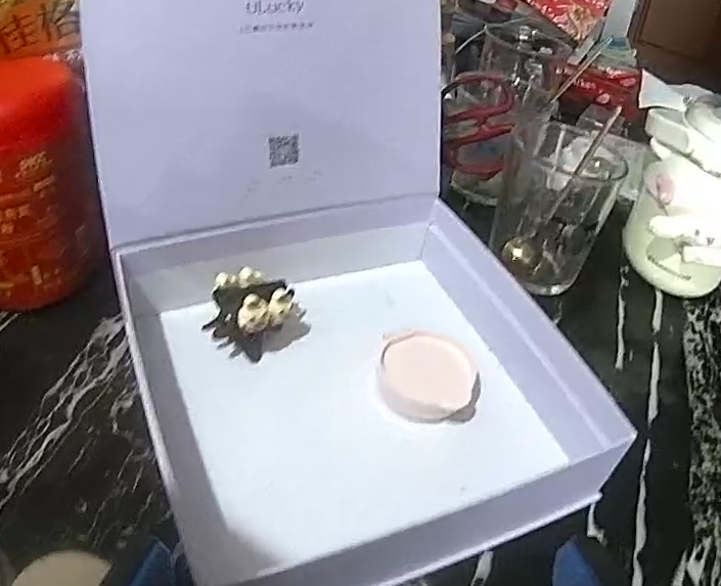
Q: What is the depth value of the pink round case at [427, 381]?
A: 36 cm
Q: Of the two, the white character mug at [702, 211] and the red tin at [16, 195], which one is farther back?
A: The white character mug
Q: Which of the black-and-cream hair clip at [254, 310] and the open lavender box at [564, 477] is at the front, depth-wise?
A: The open lavender box
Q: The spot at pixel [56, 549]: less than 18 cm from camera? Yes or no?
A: No
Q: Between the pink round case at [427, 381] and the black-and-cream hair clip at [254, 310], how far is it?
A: 11 cm
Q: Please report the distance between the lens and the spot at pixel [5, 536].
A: 27 cm
